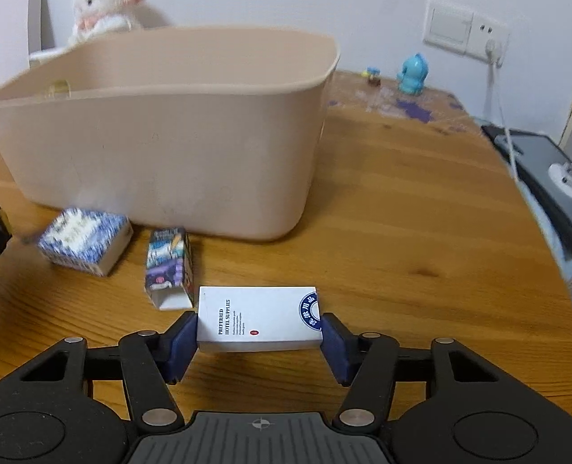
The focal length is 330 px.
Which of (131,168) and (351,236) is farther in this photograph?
(351,236)

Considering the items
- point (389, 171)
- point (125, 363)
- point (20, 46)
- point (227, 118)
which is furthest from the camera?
point (20, 46)

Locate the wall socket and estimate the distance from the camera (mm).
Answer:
(466,33), 470 mm

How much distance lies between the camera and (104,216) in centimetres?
21.9

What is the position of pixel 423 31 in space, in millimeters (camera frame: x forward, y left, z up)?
(490, -255, 361)

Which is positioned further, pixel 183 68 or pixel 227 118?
pixel 183 68

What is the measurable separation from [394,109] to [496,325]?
0.344m

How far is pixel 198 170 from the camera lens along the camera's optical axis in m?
0.185

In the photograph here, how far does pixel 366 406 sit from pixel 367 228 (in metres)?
0.206

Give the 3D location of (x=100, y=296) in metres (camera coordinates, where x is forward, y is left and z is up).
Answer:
(0.196, 0.123, -0.043)

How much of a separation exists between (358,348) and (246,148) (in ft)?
0.382

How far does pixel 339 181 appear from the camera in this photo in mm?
301

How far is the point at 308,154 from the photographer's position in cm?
19.4

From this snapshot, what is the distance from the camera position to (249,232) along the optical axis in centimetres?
22.3

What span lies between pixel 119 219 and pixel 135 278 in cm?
4.6

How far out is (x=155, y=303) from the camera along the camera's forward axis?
19.0 cm

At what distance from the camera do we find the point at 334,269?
227 mm

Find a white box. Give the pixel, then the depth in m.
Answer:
(257, 318), 0.137 m

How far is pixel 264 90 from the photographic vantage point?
14.7 centimetres
